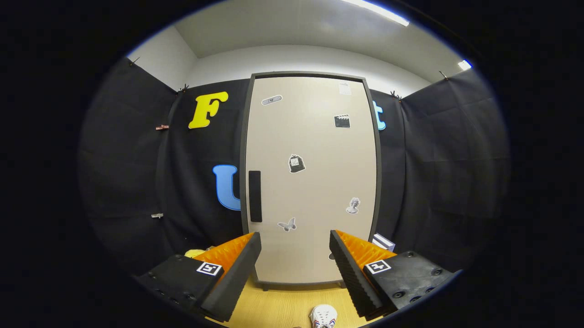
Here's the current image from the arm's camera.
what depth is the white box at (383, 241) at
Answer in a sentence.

The white box at (383, 241) appears at a camera distance of 49.6 centimeters.

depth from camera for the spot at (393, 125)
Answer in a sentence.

From the lens, the spot at (393, 125) is about 90.0 centimeters away.

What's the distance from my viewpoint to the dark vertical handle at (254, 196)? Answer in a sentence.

The dark vertical handle at (254, 196) is at a depth of 36.6 centimeters.

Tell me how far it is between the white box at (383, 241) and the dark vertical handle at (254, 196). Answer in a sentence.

The actual distance between the white box at (383, 241) and the dark vertical handle at (254, 196) is close to 57.6 centimeters.

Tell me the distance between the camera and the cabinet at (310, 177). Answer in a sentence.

Seen from the camera, the cabinet at (310, 177) lies at a depth of 37.4 centimeters.

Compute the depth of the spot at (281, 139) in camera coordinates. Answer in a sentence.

Measured from the camera, the spot at (281, 139) is 37.7 centimeters away.

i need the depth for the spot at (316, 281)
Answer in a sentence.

Judging by eye, the spot at (316, 281) is 37.1 centimeters from the camera.

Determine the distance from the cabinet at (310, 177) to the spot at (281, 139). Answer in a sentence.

Measured in 3D, the distance from the cabinet at (310, 177) to the spot at (281, 139) is 13.5 centimeters.

